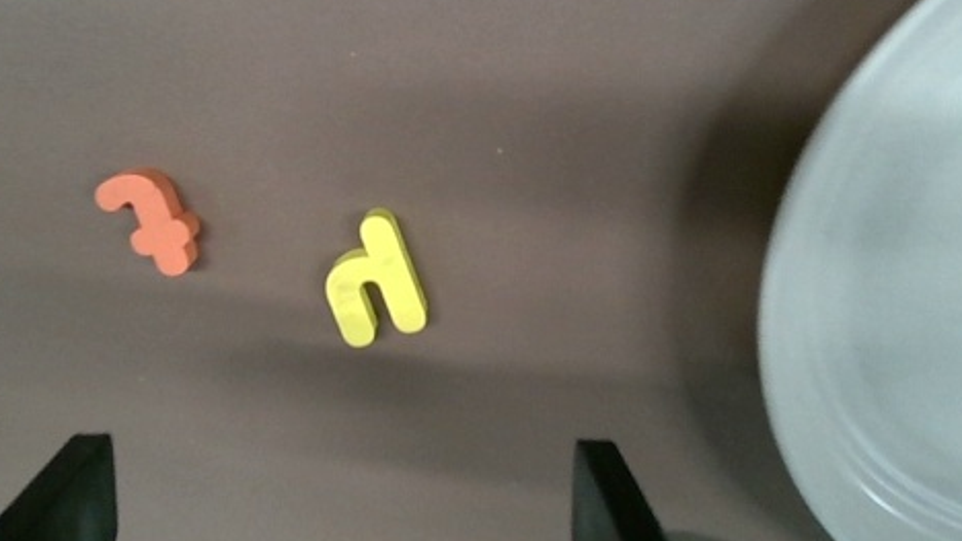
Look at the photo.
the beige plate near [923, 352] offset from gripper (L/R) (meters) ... right 0.145
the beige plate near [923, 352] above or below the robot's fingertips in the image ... above
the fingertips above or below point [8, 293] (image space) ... below
